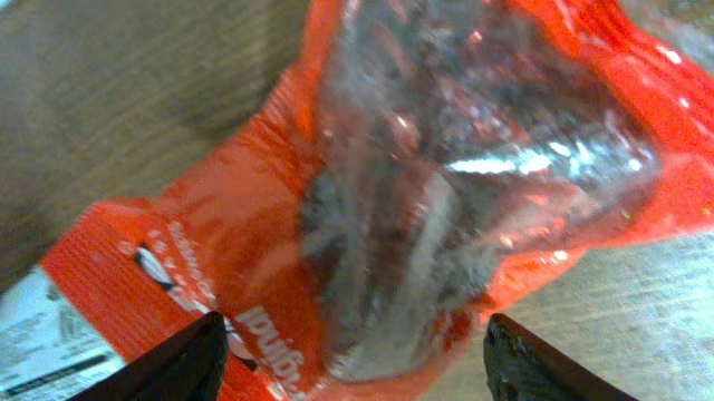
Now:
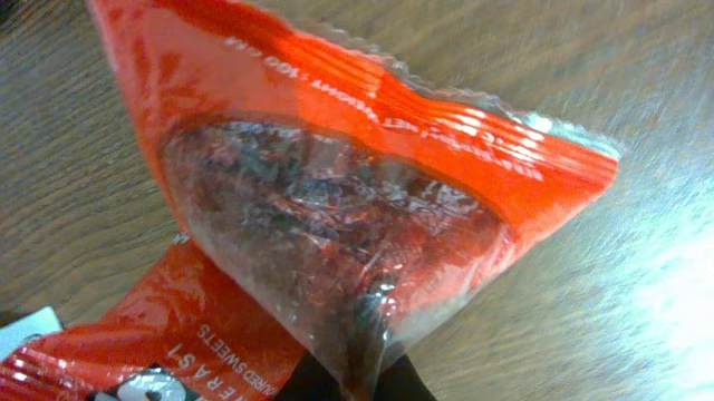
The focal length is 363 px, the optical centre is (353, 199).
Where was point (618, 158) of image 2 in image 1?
out of view
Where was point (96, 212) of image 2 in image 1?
[189, 123]
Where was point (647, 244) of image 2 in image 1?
out of view
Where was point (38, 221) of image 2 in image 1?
[131, 131]
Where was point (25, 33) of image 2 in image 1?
out of view
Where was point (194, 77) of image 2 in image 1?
out of view
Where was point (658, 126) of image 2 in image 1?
out of view
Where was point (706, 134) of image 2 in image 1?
out of view
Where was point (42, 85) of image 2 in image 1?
out of view
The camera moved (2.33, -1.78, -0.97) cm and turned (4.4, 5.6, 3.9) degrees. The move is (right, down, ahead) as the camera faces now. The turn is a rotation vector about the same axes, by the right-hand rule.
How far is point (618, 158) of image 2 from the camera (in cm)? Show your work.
Match in image 1: out of view, so can't triangulate
Estimated depth: about 9.8 cm
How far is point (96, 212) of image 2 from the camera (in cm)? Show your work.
Match in image 1: (189, 123)
Lens distortion: small
Corrected for the turn = (189, 123) rotated by (-4.4, -5.6, -3.9) degrees = (142, 161)
Parallax in y = 161 - 212 = -51 px
Pixels from centre = 161 - 199 = -38 px
Depth = (focal length * move down - pixels from centre * move ahead) / parallax = (363 * (-1.78) - (-38) * (-0.97)) / (-51) = (-646.14 - 36.86) / (-51) = -683 / (-51) = 13.4 cm
